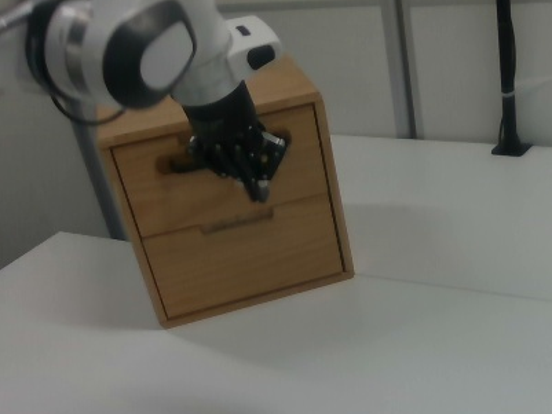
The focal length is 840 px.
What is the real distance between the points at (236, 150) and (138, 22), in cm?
23.2
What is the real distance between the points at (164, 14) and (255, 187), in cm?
28.9
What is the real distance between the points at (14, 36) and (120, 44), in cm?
11.7
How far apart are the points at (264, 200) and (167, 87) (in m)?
0.274
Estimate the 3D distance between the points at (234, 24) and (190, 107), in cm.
10.3
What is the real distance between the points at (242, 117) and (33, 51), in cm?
22.5
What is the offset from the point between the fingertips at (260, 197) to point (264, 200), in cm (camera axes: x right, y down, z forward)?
0.7, 0.5, -1.0
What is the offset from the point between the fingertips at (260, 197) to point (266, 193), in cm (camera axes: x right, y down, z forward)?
1.0, -0.2, -1.9
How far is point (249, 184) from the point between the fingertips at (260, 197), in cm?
2.9
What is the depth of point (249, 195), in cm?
104.5
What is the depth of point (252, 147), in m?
0.969
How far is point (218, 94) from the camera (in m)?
0.881
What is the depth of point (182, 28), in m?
0.783
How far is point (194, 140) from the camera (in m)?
0.996
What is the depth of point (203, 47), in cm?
83.9
